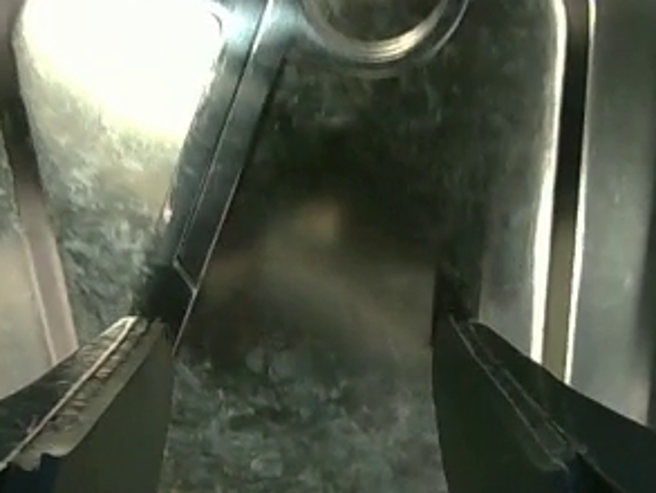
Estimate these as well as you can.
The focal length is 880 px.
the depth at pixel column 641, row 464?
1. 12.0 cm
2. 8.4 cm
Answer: 2
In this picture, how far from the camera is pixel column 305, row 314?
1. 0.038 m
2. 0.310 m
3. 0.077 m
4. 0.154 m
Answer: 4
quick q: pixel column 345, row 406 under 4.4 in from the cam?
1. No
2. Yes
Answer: 1
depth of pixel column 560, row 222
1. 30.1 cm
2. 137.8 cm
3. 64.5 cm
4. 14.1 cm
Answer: 4
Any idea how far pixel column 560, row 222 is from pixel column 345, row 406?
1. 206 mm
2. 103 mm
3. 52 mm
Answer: 3
